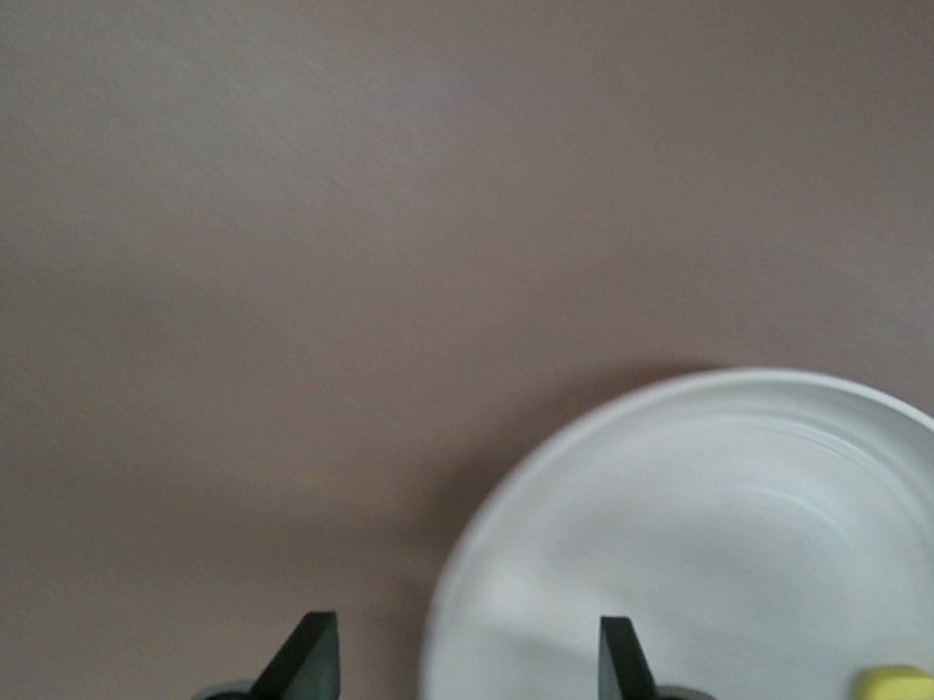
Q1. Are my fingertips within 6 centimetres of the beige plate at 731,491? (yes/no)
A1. no

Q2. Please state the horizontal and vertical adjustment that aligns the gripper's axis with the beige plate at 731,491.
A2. right: 8.2 centimetres, then up: 2.6 centimetres

